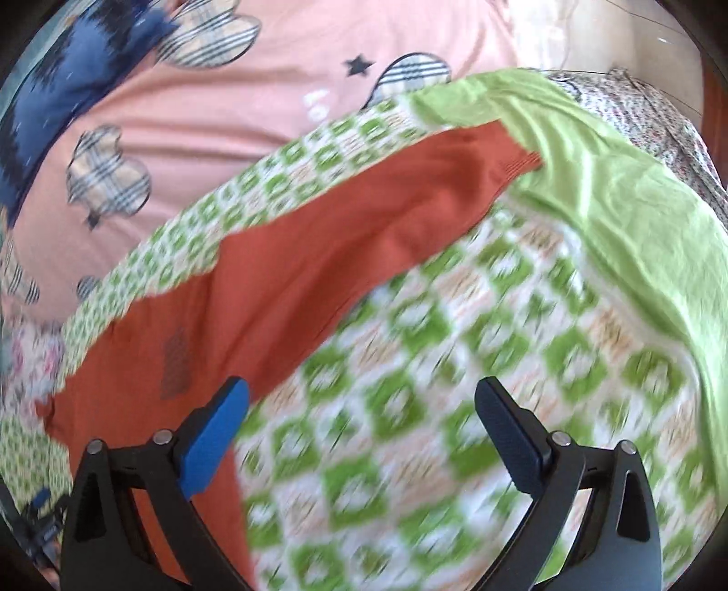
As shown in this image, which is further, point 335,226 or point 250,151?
point 250,151

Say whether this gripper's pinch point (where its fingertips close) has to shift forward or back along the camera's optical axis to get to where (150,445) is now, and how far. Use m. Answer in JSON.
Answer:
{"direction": "back", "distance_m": 0.073}

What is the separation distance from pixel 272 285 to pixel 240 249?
0.07m

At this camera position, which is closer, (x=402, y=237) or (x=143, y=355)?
(x=402, y=237)

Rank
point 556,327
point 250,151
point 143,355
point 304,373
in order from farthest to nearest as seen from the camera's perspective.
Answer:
point 250,151
point 143,355
point 304,373
point 556,327

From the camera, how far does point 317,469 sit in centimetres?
16.9

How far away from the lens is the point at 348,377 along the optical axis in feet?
0.69

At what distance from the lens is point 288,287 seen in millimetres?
271

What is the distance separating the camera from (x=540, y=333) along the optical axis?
0.538 ft

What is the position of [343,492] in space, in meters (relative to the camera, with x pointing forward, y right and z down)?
(0.153, -0.011, 0.128)

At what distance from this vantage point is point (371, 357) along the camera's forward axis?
21.1 centimetres

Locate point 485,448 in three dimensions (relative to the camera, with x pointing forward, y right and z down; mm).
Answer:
(138, 74, 89)

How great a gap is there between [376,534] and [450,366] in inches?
4.93

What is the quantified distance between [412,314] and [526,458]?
0.522ft

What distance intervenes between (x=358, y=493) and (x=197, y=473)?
0.408ft

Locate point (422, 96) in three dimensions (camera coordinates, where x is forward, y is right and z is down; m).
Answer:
(0.389, 0.109, -0.359)

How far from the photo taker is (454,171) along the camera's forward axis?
28.5 cm

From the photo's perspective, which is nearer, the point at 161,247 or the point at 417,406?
the point at 417,406

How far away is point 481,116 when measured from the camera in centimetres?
32.3

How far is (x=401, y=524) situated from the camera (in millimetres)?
127

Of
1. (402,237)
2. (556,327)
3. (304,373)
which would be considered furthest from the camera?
(402,237)

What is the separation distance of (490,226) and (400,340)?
0.14 meters

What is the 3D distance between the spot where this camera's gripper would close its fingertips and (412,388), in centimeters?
6.9

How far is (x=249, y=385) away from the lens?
0.759ft

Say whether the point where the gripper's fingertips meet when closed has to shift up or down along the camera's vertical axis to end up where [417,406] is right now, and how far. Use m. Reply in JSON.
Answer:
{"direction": "down", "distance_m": 0.035}

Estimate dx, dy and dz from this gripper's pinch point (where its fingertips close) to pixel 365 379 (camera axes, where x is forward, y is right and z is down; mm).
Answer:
(72, 2, 23)

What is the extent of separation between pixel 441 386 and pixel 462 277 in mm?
92
